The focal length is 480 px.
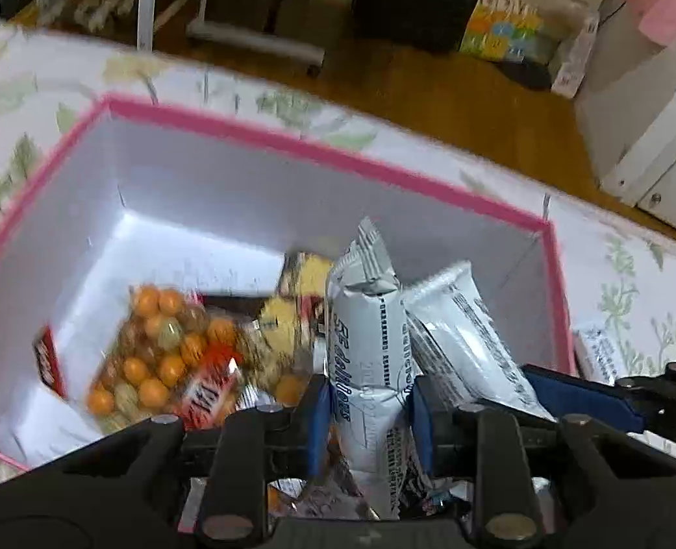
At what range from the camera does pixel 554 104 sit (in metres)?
1.49

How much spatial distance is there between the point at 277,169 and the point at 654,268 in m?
0.41

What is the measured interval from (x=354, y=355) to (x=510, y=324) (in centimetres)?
20.5

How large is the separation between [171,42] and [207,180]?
1.07 m

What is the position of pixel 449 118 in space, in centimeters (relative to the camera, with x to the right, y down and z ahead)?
(30.7, -43.5, 127.6)

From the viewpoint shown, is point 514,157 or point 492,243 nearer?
point 492,243

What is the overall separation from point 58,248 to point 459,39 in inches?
58.71

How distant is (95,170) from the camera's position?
0.27m

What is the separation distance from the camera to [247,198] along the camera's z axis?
32.3 centimetres

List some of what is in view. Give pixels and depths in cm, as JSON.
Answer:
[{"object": "pink box", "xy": [334, 159], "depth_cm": 28.0}, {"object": "snack bar", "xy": [367, 328], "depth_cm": 12.2}]

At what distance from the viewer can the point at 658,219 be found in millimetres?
1290

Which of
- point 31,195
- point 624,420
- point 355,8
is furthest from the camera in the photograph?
point 355,8

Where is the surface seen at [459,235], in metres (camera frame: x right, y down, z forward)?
(0.079, -0.025, 0.310)

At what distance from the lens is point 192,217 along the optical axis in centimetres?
33.8

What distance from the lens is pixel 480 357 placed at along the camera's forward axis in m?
0.17

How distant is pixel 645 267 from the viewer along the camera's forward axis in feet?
1.45

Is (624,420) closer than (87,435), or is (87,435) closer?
(624,420)

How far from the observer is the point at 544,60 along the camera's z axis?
1.57 meters
